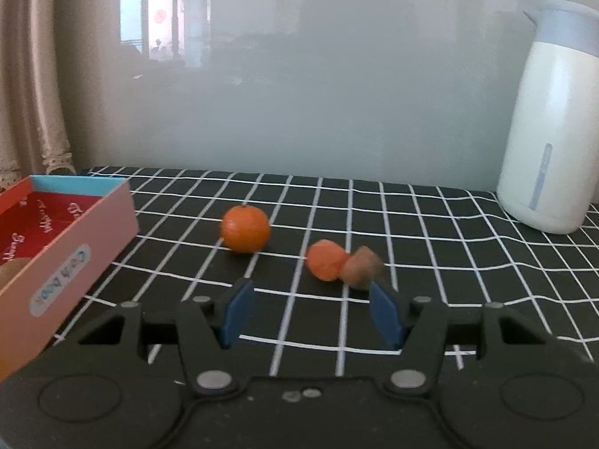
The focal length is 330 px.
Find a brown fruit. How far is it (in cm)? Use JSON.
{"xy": [362, 268], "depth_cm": 22.3}
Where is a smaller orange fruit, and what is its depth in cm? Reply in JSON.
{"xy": [327, 259], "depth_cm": 23.3}
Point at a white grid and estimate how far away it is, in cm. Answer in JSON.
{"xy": [452, 261], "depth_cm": 26.9}
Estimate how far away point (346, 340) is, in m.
0.196
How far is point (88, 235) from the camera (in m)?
0.210
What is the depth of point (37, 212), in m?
0.284
